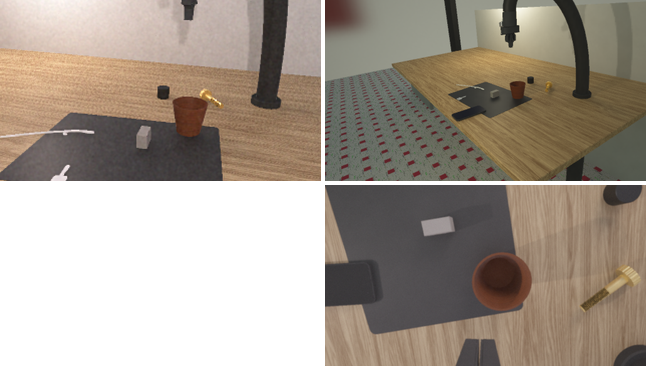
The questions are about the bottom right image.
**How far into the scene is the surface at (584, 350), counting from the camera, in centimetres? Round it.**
approximately 41 cm

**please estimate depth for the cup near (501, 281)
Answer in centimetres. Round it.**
approximately 37 cm

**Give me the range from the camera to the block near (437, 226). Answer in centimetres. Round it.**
approximately 32 cm

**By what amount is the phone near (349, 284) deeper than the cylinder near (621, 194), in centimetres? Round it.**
approximately 5 cm

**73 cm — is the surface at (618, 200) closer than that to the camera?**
yep

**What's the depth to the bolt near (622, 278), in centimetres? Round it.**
approximately 35 cm

